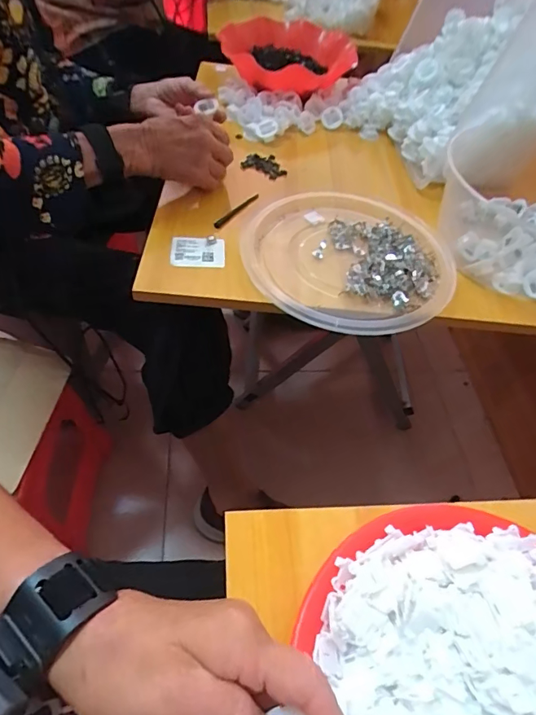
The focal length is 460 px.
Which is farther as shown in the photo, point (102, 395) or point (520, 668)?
point (102, 395)

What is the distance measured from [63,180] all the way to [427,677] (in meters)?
0.504

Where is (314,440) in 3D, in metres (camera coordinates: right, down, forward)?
(0.109, 0.193, 1.081)

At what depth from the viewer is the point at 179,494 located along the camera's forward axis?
1.176 m

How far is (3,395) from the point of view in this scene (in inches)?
25.03

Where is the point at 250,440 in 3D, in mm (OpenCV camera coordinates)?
(-42, 199, 1105)

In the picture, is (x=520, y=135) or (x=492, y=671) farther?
(x=520, y=135)

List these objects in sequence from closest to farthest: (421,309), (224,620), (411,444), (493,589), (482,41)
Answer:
(224,620), (493,589), (421,309), (482,41), (411,444)

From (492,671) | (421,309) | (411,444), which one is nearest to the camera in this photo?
(492,671)

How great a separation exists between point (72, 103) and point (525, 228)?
670mm

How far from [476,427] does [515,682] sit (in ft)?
2.787

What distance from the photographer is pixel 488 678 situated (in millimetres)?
260

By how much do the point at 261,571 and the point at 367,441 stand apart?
30.90 inches

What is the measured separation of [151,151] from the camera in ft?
1.673

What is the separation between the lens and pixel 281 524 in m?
0.337

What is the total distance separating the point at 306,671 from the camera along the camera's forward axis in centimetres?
20.9

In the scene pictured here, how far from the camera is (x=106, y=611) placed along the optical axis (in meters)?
0.216

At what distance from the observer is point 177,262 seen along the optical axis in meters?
0.507

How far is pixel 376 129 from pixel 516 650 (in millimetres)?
704

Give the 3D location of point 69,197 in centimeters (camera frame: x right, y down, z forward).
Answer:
(-20.4, -16.5, 47.7)

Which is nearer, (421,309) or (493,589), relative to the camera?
(493,589)

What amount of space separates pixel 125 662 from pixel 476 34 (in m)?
0.843

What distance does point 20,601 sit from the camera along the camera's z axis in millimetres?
218
